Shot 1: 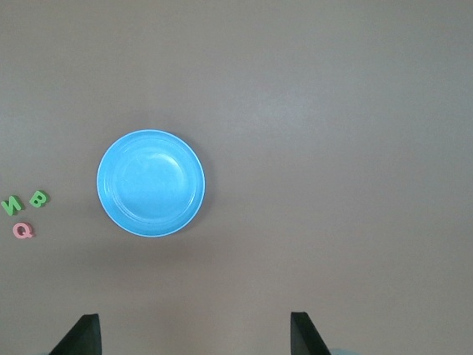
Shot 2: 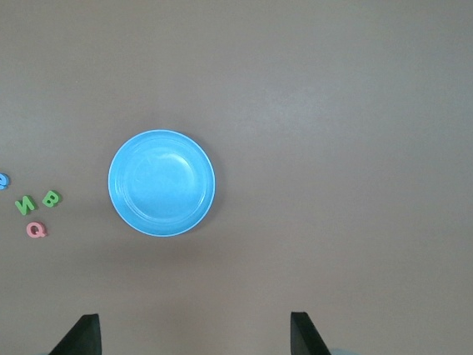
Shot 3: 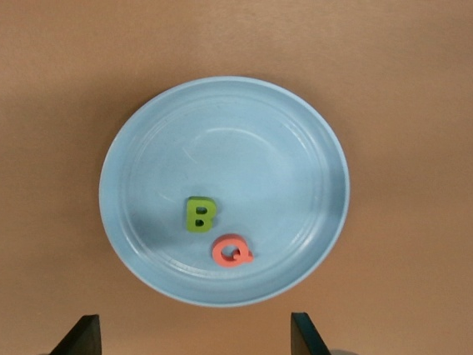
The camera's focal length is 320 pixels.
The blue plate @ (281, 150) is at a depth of 0.260 meters.
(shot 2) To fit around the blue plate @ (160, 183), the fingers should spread 0.198 meters.
